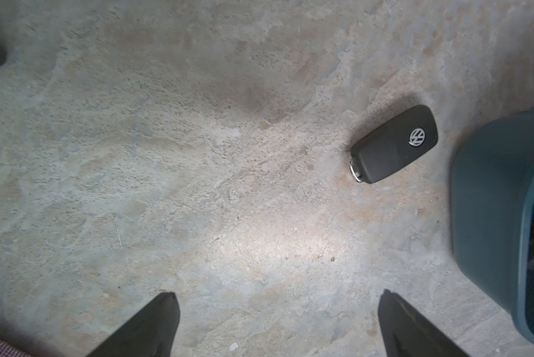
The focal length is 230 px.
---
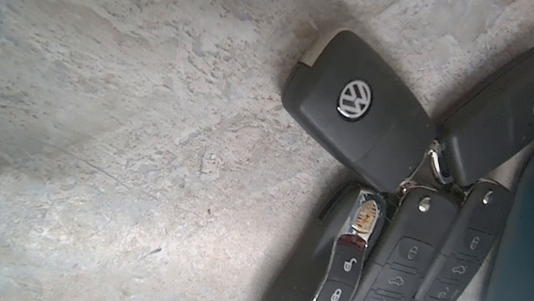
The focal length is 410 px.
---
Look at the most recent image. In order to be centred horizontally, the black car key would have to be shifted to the left.
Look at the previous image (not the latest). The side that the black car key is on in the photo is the right.
